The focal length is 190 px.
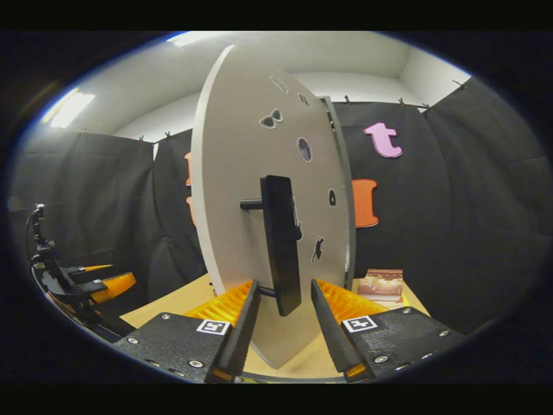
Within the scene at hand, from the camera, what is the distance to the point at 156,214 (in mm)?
1124

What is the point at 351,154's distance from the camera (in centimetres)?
96.4

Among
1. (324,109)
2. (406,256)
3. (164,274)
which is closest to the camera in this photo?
(324,109)

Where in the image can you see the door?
[256,230]

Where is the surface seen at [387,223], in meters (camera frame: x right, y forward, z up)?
(0.636, 0.908, -0.103)

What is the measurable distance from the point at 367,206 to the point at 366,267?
16.34 inches

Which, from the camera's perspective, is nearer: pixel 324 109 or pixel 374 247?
pixel 324 109

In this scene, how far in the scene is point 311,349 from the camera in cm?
44.1

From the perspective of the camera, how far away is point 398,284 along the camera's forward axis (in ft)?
1.94

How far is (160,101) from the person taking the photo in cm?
115.0

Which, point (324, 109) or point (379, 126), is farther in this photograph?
point (379, 126)

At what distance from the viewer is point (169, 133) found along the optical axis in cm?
117.2

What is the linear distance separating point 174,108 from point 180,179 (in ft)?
2.55

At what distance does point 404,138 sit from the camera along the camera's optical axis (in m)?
0.85

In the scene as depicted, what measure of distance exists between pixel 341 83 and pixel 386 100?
48.2 cm

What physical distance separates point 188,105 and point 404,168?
1.70 meters

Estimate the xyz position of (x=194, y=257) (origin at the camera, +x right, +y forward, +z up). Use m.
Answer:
(-0.588, 1.169, -0.400)

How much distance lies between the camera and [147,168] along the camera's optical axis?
111.9cm
